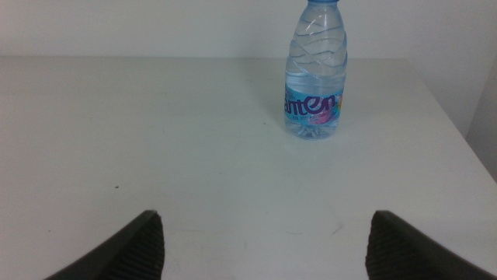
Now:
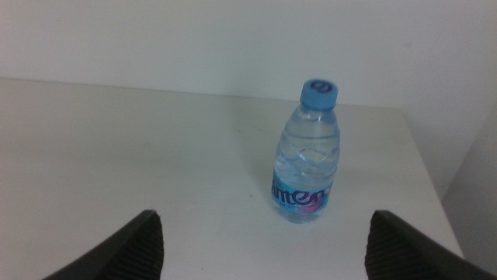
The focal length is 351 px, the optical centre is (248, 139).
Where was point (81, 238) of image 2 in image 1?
[103, 157]
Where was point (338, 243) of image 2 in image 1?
[352, 152]
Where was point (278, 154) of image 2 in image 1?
[288, 63]
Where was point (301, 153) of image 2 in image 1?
[310, 52]
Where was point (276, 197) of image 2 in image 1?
[289, 112]
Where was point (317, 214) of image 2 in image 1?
[329, 128]
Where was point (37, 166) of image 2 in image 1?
[61, 110]
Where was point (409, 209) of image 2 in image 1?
[422, 126]
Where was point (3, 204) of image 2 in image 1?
[29, 137]
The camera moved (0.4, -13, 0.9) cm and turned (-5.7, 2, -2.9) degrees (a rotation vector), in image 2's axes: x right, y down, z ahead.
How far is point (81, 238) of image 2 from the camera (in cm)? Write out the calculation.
In image 1: (103, 157)
Lens distortion: small
Without the rotation = (103, 157) rotated by (5.7, -2, 2.9) degrees = (88, 114)
Disparity in y = 114 - 238 = -124 px
Pixels from centre = 114 - 139 = -25 px
Depth = (focal length · move down - pixels from centre · move ahead) / disparity = (351 · (-13) - (-25) · 0.9) / (-124) = (-4563 - (-22.5)) / (-124) = -4540.5 / (-124) = 36.6 cm
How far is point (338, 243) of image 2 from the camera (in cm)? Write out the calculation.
In image 1: (352, 152)
Lens distortion: small
Without the rotation = (352, 152) rotated by (5.7, -2, 2.9) degrees = (339, 122)
Disparity in y = 122 - 243 = -121 px
Pixels from centre = 122 - 139 = -17 px
Depth = (focal length · move down - pixels from centre · move ahead) / disparity = (351 · (-13) - (-17) · 0.9) / (-121) = (-4563 - (-15.3)) / (-121) = -4547.7 / (-121) = 37.6 cm
